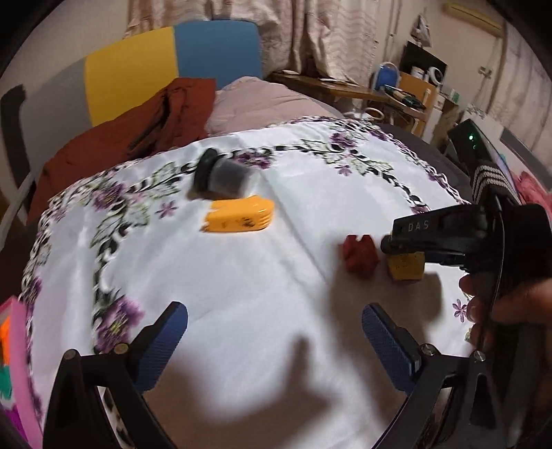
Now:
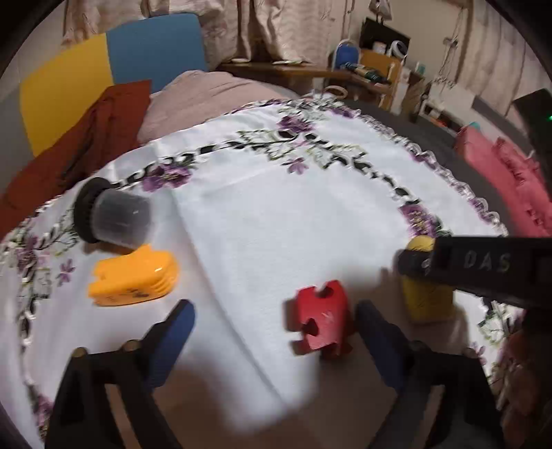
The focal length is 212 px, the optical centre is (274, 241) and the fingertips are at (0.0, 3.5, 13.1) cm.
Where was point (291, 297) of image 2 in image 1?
[341, 242]
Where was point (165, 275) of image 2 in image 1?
[270, 214]
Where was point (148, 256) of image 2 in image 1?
[258, 201]
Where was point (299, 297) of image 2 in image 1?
[348, 237]
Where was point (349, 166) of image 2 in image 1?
[379, 176]
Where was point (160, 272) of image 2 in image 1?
[267, 211]
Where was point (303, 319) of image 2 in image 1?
[350, 248]
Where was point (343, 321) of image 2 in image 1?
[371, 254]
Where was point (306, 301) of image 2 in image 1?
[351, 242]
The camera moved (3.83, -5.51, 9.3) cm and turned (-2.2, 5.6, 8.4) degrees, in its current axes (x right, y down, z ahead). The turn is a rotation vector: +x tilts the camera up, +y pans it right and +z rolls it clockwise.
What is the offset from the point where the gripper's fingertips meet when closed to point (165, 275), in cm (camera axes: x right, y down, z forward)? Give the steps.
Same point in image 1: (270, 214)
Lens distortion: too large to triangulate
Depth: about 12.0 cm
Right of the camera: about -6.9 cm
Down from the camera: about 2.1 cm
Offset = (right, down, depth) - fingertips = (-6.9, 2.1, 12.0) - (0.0, 3.5, 13.1) = (-6.9, -1.4, -1.1) cm
Is that point where the fingertips would close? no
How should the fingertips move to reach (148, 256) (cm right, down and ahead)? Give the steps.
Same point in image 1: (258, 201)
Lens distortion: too large to triangulate
Depth: about 12.0 cm
Right of the camera: about -8.1 cm
Down from the camera: about 0.9 cm
Offset = (right, down, depth) - fingertips = (-8.1, 0.9, 12.0) - (0.0, 3.5, 13.1) = (-8.1, -2.6, -1.1) cm
Is that point where the fingertips would close? no
